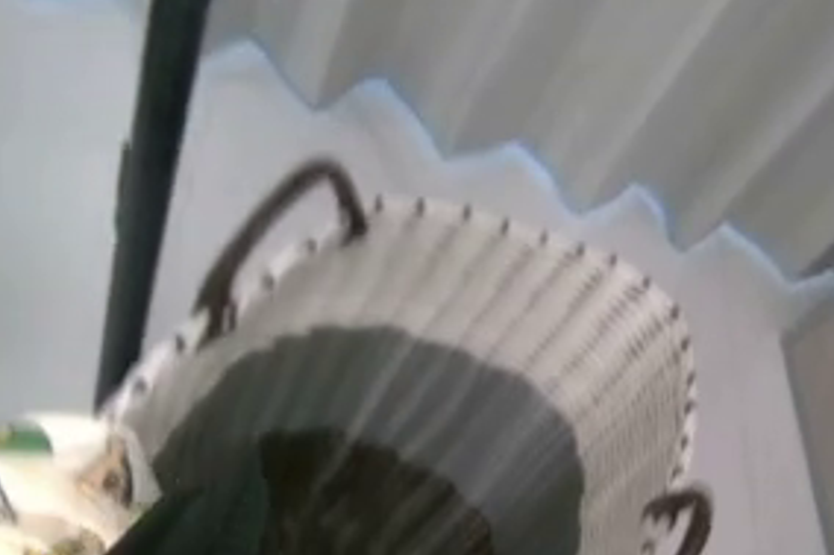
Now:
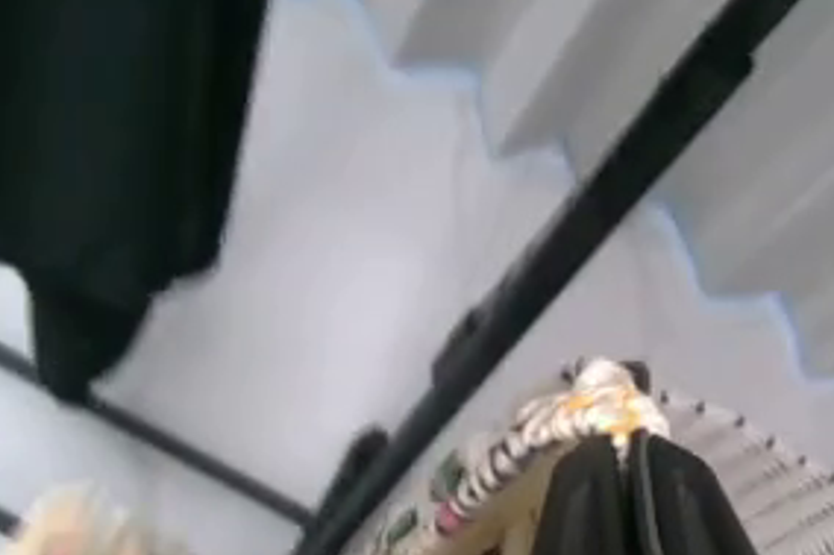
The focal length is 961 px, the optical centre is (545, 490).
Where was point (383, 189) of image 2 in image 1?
[70, 118]
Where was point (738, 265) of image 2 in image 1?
[470, 112]
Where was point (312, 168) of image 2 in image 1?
out of view
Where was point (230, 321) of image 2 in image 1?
out of view
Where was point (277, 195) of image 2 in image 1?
out of view
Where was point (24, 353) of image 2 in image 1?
out of view
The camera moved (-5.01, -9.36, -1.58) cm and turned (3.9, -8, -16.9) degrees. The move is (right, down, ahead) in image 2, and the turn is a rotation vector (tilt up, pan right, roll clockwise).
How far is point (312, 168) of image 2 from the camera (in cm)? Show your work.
In image 1: out of view, so can't triangulate
Depth by eye ≈ 115.8 cm
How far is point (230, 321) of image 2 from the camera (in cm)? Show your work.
In image 1: out of view, so can't triangulate
Depth by eye ≈ 103.9 cm
